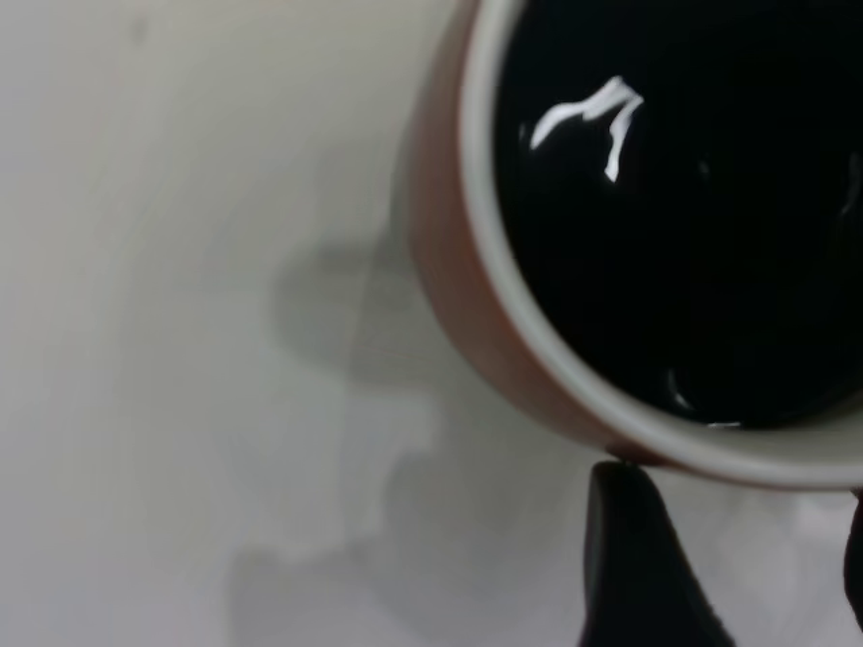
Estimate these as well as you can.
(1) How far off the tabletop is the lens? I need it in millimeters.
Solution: 181 millimetres.
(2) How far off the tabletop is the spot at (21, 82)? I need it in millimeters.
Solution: 0 millimetres.
